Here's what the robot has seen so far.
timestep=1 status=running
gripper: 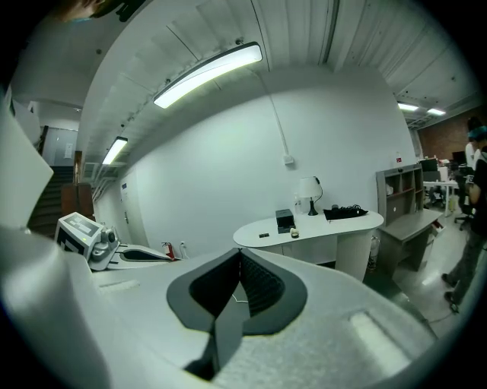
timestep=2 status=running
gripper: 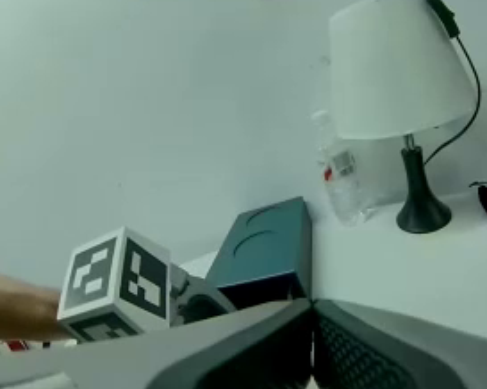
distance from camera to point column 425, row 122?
The camera is 0.25 m from point column 425, row 122.
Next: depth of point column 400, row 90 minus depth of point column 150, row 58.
My estimate is -0.28 m.
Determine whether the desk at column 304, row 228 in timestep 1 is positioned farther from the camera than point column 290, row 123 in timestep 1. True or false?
false
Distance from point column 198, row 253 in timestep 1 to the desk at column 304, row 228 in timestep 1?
1.60 m
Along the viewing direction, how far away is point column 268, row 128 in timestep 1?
That's 1.17 m.
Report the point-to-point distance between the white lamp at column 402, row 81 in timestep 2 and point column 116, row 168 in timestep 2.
Around 0.66 m.
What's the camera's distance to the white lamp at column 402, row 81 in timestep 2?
Looks like 0.25 m.
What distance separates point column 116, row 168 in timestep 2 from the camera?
Roughly 0.68 m from the viewpoint.
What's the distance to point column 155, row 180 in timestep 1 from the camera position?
The camera is 1.85 m from point column 155, row 180 in timestep 1.
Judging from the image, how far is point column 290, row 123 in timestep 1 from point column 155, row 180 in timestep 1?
Straight line: 2.35 m.
